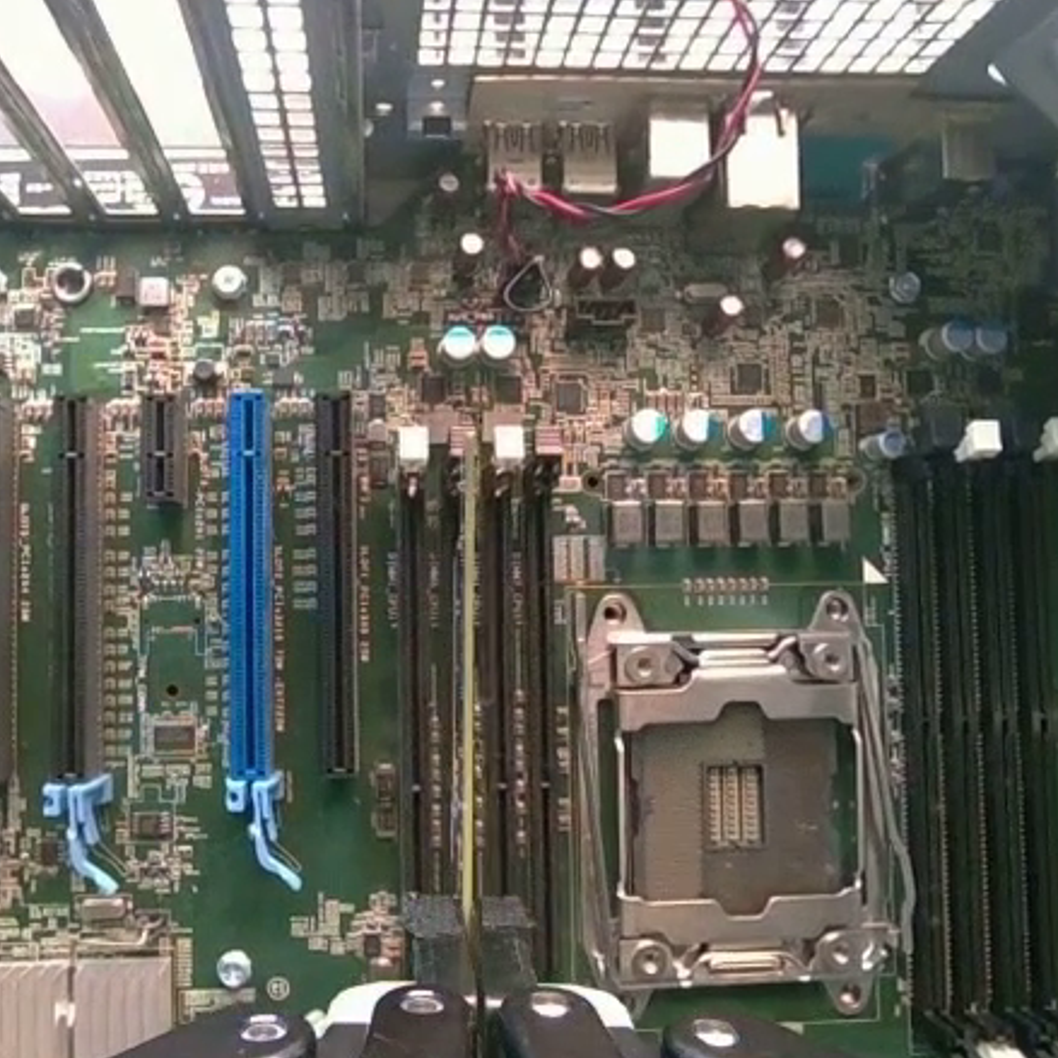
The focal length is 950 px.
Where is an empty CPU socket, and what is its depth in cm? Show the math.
Location: (729, 801)
Edges: (734, 632), (742, 981)
Size in the image = √((742 - 734)² + (981 - 632)²) = 349 px
Actual size ≈ 8.4 cm
Distance from the camera = focal length × actual size / size in the image = 950 × 8.4 / 349 = 22.9 cm
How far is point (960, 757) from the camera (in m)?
0.234
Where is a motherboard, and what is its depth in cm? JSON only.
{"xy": [174, 690], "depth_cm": 22.9}
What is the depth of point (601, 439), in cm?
23.8
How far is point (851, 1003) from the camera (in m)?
0.232
